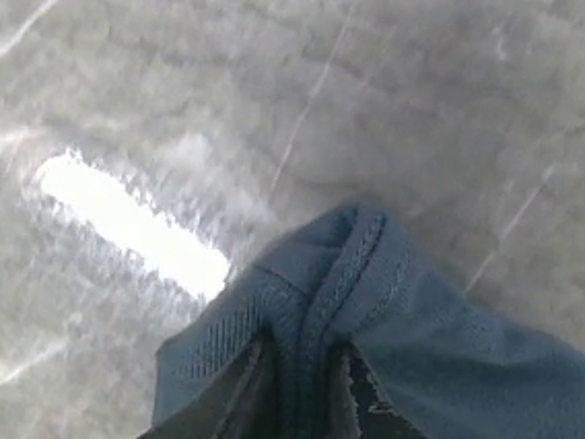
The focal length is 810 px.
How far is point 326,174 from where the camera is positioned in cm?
14.6

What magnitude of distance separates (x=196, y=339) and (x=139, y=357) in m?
0.012

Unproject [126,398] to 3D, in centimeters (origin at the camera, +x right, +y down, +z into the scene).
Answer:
(-3.2, 3.5, 15.9)

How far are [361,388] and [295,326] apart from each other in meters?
0.036

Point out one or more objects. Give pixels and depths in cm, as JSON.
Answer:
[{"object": "blue cloth", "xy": [563, 421], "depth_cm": 15.1}]

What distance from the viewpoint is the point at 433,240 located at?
0.481 feet

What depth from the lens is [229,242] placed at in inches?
5.91

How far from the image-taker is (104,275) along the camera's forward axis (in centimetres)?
15.4

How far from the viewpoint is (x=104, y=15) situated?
0.143 m

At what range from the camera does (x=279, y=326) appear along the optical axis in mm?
151

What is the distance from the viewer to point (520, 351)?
0.490 ft

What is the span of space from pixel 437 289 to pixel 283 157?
0.037 metres

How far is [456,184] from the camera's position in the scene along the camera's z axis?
144mm

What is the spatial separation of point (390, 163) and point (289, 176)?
1.8cm

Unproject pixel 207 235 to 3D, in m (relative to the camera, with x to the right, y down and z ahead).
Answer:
(-0.016, 0.003, 0.150)
